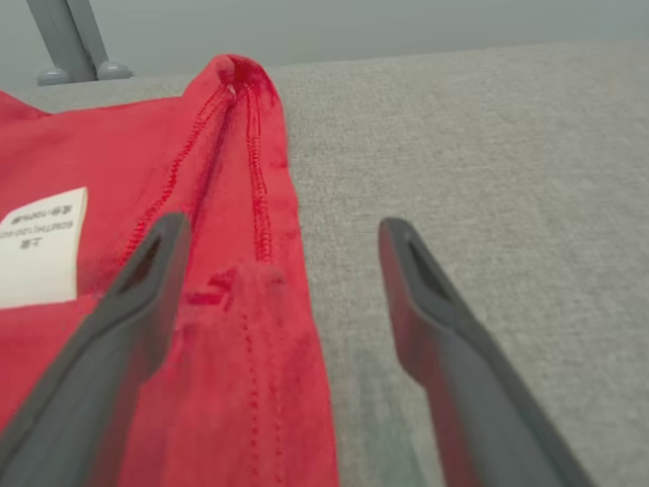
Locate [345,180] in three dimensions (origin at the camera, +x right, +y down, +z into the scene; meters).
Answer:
(0.008, -0.025, 0.194)

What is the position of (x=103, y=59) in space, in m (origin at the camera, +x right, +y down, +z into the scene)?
(-0.254, -0.212, 0.536)

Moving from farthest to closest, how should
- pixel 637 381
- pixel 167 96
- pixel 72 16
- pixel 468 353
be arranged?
pixel 72 16
pixel 167 96
pixel 637 381
pixel 468 353

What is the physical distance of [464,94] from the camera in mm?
247

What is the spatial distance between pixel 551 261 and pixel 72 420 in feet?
0.480

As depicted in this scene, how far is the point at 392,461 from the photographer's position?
0.401 feet

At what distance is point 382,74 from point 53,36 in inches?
16.90

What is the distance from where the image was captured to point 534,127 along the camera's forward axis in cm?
22.1

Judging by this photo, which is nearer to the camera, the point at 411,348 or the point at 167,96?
the point at 411,348

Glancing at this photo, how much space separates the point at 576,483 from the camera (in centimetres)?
6.3

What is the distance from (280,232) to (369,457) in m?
0.077

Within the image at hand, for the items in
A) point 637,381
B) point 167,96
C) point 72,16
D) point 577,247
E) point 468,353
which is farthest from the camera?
point 72,16

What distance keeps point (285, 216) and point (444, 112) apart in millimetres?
104

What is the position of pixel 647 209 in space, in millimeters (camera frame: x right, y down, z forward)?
(114, -13, 181)

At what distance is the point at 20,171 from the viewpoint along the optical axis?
20.0cm

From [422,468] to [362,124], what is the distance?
0.151 m

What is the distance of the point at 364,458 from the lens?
12.2cm

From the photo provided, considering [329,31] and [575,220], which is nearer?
[575,220]

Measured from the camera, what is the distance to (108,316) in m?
0.077

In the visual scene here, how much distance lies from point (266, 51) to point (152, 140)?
1.219ft

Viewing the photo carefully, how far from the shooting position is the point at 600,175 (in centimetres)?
19.5

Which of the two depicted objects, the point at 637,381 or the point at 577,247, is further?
the point at 577,247

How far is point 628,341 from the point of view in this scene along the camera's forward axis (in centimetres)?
14.4
